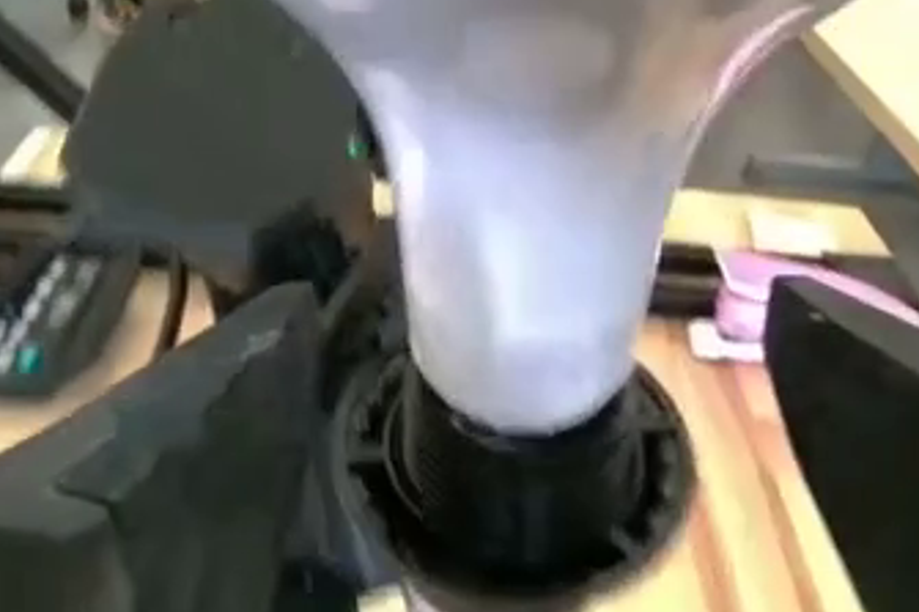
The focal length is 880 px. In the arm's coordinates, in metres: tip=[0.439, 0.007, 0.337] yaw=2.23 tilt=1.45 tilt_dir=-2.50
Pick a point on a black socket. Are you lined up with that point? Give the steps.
Black socket: pixel (508, 470)
Going straight down, the gripper lands at: (545, 335)
Offset right in the image ≈ 0.000 m
Offset up in the image ≈ 0.008 m (measured in the arm's xy plane; from this camera angle, the point appears below the landing spot)
Image right, in the arm's axes = (cos(yaw), sin(yaw)) = (cos(2.23), sin(2.23)) = (-0.612, 0.790)
Image up, in the arm's axes = (-sin(yaw), cos(yaw)) = (-0.790, -0.612)
Move = offset right × image right + offset up × image up = 0.000 × (-0.612, 0.790) + 0.008 × (-0.790, -0.612) = (-0.006, -0.005) m
Target = tip + move = (0.439, 0.007) + (-0.006, -0.005) = (0.433, 0.002) m
Length of the move = √((-0.006)² + (-0.005)²) = 0.008 m
Lined up (within 0.02 m)? 0.008 < 0.02, so yes
